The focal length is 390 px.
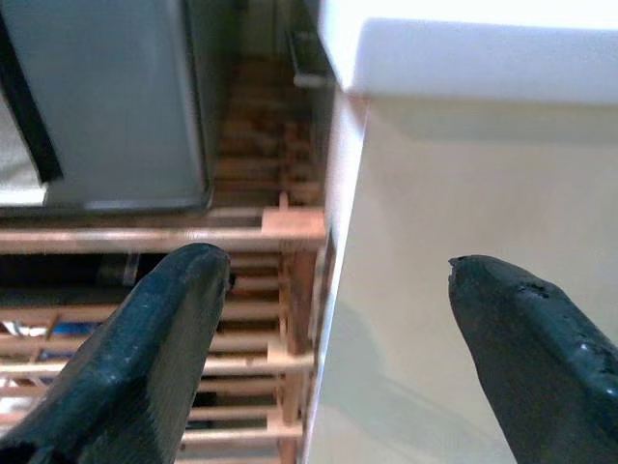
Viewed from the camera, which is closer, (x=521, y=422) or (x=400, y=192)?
(x=521, y=422)

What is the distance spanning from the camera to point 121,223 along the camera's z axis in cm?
29.8

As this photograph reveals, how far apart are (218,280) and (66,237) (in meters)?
0.248

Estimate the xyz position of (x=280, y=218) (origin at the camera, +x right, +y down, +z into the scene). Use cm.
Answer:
(-2.0, -0.5, 28.6)

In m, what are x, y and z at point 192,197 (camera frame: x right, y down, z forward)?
(-0.090, -0.022, 0.304)

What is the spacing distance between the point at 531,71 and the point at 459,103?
0.110 ft

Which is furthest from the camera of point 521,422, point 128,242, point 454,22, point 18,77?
point 128,242

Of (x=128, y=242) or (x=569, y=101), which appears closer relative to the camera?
(x=569, y=101)

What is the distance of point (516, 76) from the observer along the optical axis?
0.588 feet

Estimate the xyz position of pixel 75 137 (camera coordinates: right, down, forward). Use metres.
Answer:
(-0.151, -0.057, 0.252)

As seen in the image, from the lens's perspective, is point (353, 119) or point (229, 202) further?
point (229, 202)

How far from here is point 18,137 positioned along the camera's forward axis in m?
0.247

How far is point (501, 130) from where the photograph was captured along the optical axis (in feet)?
0.697

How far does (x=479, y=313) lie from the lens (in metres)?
0.087

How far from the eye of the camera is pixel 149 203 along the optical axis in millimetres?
299

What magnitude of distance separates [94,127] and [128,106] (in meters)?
0.027

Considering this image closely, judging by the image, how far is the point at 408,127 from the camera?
20.9cm

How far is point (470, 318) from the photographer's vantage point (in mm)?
91

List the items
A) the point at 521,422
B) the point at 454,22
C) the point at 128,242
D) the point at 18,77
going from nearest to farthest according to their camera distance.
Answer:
1. the point at 521,422
2. the point at 454,22
3. the point at 18,77
4. the point at 128,242

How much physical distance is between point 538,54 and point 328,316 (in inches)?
9.07

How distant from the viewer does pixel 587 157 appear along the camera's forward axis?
0.750 feet

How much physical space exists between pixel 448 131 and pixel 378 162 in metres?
0.041

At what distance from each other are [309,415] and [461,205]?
1.084 feet
